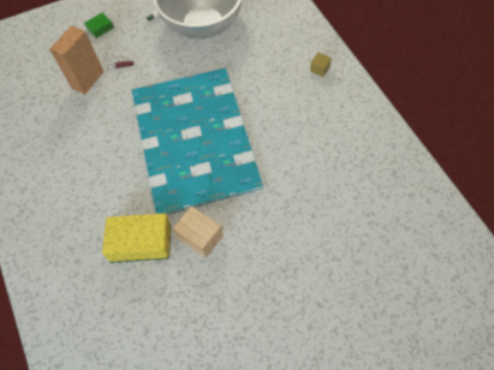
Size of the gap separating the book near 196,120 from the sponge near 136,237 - 1.1 centimetres
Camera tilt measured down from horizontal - 63 degrees
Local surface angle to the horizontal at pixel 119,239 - 0 degrees
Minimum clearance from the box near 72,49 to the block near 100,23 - 6.5 centimetres
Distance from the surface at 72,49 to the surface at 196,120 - 22.6 centimetres
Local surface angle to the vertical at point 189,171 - 90 degrees
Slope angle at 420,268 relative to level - 0 degrees
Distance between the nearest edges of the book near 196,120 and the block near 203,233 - 1.5 centimetres
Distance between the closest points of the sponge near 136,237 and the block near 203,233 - 1.0 centimetres
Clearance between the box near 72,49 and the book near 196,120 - 7.1 centimetres
